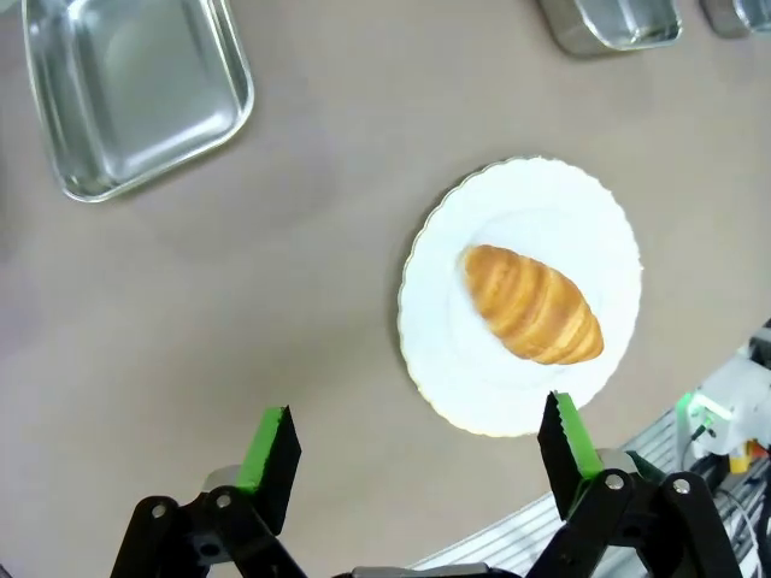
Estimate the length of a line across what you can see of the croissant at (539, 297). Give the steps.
Physical size ≈ 6.9 cm
Opposite edges: (491, 331), (568, 278)
Apparent size = √((568 - 491)² + (331 - 278)²) = 93 px
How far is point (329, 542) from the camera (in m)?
0.340
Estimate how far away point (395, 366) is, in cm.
32.2
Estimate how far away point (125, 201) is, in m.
0.255
